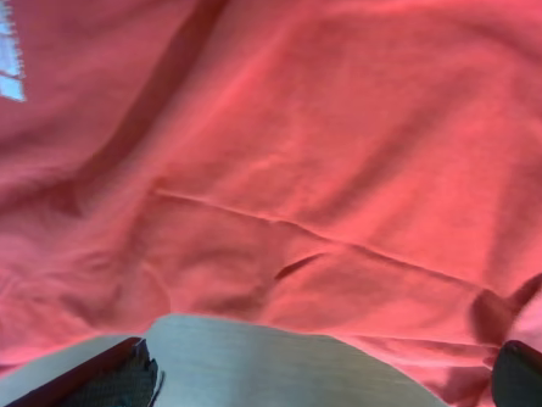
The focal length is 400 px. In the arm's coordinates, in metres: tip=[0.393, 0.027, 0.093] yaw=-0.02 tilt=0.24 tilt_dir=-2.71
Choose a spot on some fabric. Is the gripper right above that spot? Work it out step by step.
Fabric: at (397, 173)
Spot straight below the gripper: (372, 183)
Gap right in the image ≈ 0.011 m
Gap up in the image ≈ 0.006 m
Image right, in the arm's axes = (cos(yaw), sin(yaw)) = (cos(-0.02), sin(-0.02)) = (1.000, -0.020)
Image up, in the arm's axes = (-sin(yaw), cos(yaw)) = (0.020, 1.000)
Move = gap right × image right + gap up × image up = 0.011 × (1.000, -0.020) + 0.006 × (0.020, 1.000) = (0.011, 0.006) m
Target = tip + move = (0.393, 0.027) + (0.011, 0.006) = (0.404, 0.033) m
Length of the move = √(0.011² + 0.006²) = 0.013 m
Lined up (within 0.02 m)? 0.013 < 0.02, so yes
